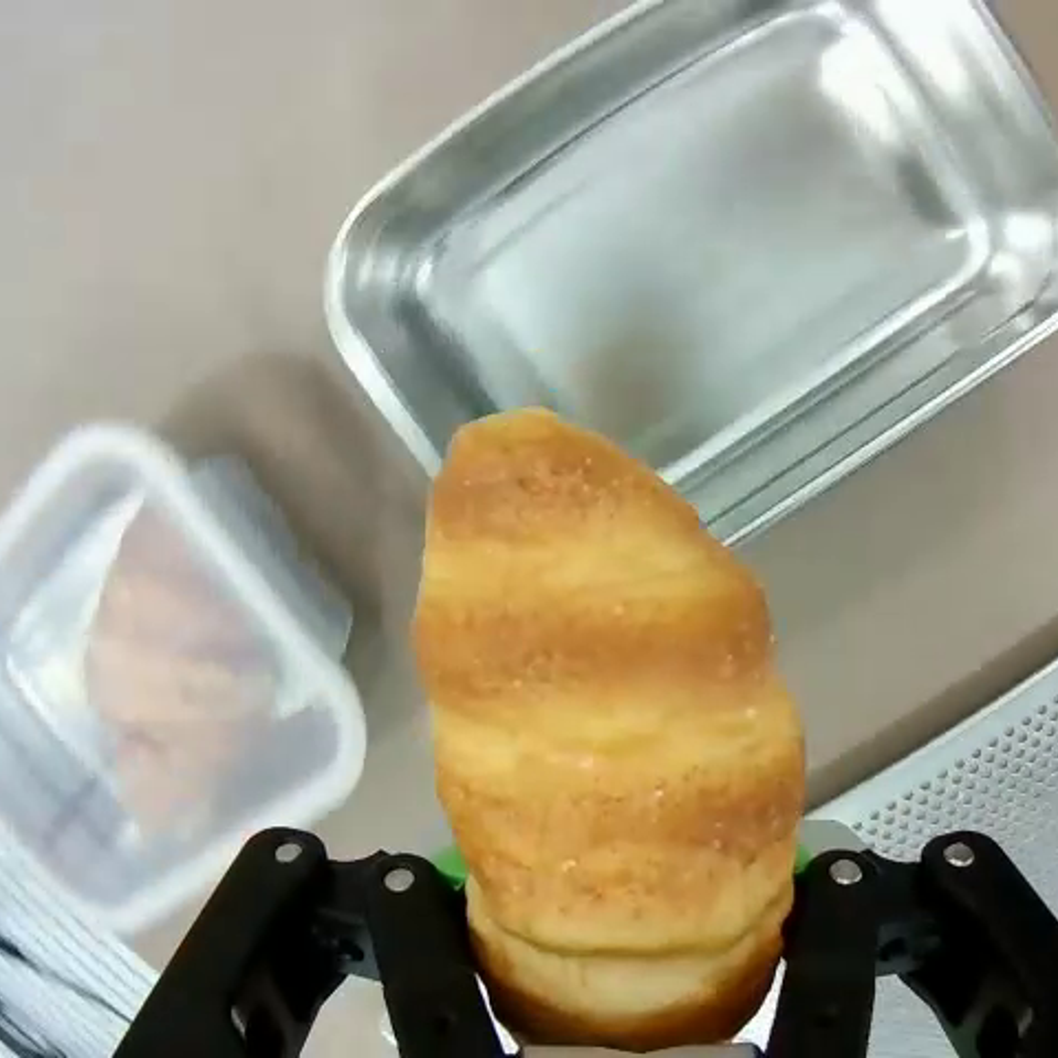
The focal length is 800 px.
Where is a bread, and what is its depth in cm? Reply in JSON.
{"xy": [620, 750], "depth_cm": 8.6}
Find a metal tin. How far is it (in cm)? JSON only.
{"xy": [743, 232], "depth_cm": 23.0}
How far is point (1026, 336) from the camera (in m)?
0.190
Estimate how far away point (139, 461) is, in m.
0.189
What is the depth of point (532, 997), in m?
0.085
